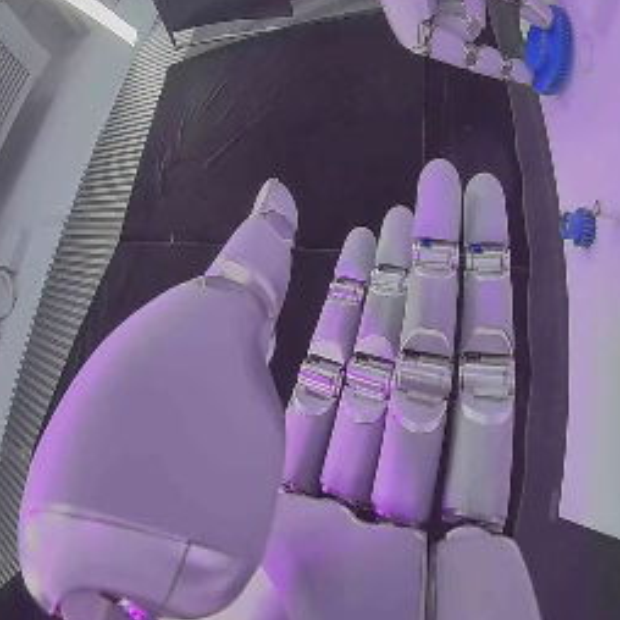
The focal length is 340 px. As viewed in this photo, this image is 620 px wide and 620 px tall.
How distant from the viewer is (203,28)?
4.214 feet

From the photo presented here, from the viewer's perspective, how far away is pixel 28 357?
1131 mm

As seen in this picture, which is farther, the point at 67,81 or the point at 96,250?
the point at 67,81

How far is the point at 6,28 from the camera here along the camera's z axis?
3.669ft

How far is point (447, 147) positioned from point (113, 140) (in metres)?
1.439

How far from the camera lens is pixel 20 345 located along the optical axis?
3.745 feet

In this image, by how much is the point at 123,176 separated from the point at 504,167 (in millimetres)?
1363

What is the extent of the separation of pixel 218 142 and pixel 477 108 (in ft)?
2.644

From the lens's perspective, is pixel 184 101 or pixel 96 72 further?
pixel 96 72

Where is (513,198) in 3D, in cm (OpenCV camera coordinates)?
(47.1, -19.6, 67.3)

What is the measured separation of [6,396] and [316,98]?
1682 millimetres

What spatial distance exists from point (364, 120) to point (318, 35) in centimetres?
40.7

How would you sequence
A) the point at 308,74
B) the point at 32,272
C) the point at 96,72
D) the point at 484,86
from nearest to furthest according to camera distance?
the point at 484,86, the point at 308,74, the point at 32,272, the point at 96,72

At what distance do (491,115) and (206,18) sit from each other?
114.6 centimetres

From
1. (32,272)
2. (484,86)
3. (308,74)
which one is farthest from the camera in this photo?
(32,272)

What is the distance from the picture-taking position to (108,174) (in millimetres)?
1251

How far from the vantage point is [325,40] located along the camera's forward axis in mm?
1004

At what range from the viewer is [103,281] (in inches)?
42.29

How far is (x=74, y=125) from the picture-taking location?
58.07 inches

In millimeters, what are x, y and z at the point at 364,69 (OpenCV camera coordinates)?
(186, -585, 911)

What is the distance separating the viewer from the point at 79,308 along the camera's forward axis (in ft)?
3.583

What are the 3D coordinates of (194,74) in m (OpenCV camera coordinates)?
(-0.469, -0.811, 1.202)
